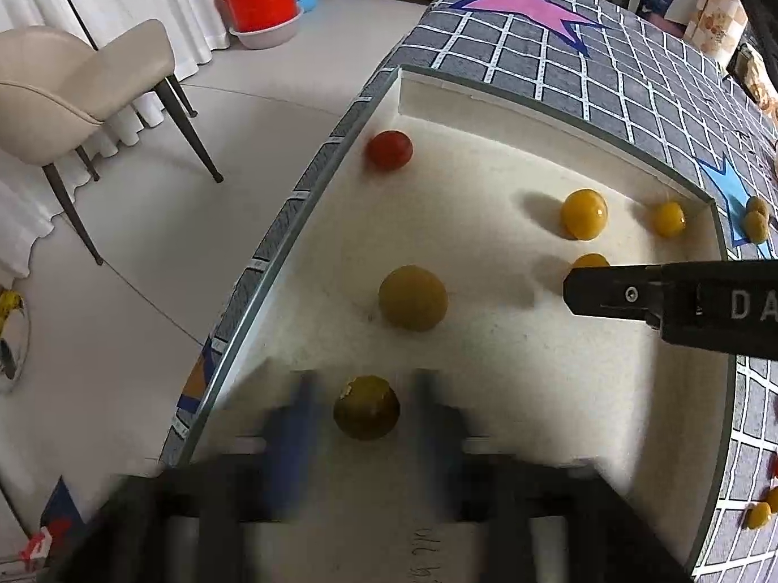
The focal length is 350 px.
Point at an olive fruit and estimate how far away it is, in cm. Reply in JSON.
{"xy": [366, 408], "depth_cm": 10.7}
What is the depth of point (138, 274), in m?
0.792
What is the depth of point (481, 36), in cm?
23.7
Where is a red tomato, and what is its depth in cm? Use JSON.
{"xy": [389, 150], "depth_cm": 15.8}
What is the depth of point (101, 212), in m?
0.895
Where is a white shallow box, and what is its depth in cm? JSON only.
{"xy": [561, 113], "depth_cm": 14.6}
